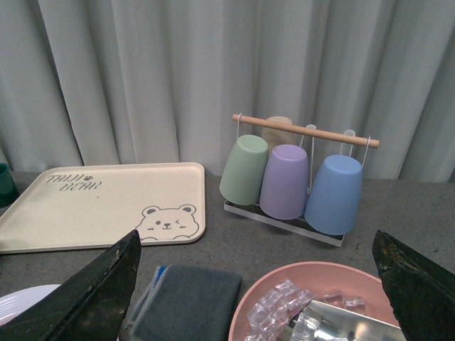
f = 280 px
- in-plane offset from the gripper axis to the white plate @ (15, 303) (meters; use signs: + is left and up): (0.281, -0.255)
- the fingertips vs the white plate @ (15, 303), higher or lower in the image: higher
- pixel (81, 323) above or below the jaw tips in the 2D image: below
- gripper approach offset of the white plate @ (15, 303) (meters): 0.152
